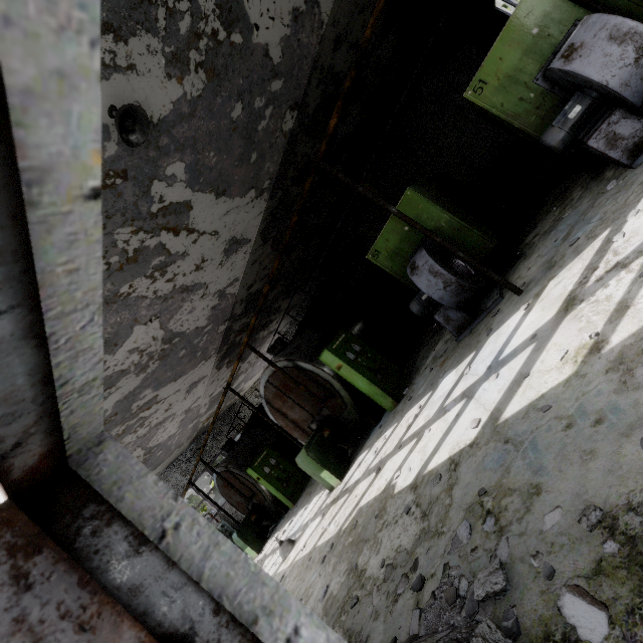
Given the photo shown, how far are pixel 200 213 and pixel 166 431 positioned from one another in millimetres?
12362

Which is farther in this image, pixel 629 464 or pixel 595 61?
pixel 595 61

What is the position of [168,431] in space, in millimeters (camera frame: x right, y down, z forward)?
(-7781, 5587, 16328)

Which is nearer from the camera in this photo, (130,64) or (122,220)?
(130,64)

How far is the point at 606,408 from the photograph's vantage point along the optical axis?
2.47 meters

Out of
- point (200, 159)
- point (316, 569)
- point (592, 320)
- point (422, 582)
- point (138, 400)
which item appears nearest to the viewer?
point (422, 582)

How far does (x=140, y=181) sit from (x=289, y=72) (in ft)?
15.0

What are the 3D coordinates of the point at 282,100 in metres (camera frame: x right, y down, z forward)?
(-0.98, -5.58, 8.14)

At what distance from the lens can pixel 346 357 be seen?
8906 millimetres

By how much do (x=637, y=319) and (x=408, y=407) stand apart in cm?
515

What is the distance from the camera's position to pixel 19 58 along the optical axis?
28 centimetres

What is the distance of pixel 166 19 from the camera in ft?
15.7

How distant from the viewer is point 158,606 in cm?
59

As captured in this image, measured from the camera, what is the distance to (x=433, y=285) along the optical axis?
22.1 feet

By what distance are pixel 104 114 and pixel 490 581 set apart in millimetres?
7187

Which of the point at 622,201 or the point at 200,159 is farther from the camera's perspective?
the point at 200,159

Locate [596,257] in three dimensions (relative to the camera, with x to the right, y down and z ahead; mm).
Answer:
(3529, -819, 4129)

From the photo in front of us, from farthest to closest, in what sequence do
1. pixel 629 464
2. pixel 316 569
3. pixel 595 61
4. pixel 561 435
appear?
1. pixel 316 569
2. pixel 595 61
3. pixel 561 435
4. pixel 629 464

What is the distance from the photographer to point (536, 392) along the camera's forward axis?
341 cm

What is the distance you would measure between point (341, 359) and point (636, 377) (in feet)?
21.8

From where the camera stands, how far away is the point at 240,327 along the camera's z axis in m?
15.9

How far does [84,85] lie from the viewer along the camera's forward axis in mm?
327

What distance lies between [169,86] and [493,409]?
7062 mm
